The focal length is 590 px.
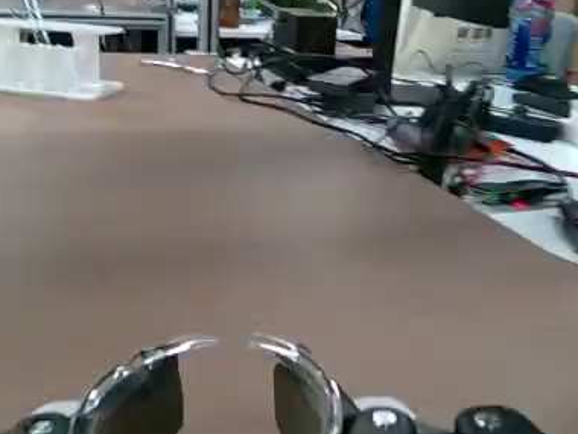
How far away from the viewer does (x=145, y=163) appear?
573 mm

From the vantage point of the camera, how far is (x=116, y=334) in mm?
308

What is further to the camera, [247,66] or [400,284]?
[247,66]

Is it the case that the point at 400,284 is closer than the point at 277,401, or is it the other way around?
the point at 277,401

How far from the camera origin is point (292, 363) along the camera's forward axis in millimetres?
137

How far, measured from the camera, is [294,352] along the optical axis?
142mm

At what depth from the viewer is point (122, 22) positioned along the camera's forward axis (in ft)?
5.998

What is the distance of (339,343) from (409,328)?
0.143 feet

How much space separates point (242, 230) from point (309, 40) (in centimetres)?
72.5

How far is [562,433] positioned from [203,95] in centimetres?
75.1

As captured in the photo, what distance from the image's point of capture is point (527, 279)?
397mm

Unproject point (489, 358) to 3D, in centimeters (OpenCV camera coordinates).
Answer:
(10.2, 7.2, 31.3)

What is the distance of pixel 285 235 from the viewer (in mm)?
439

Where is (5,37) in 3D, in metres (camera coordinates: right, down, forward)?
(-0.425, -0.268, 0.842)

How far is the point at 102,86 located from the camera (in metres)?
0.851

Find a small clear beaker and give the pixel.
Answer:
(210, 422)

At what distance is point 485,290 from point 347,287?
0.289 feet

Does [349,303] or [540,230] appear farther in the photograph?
[540,230]
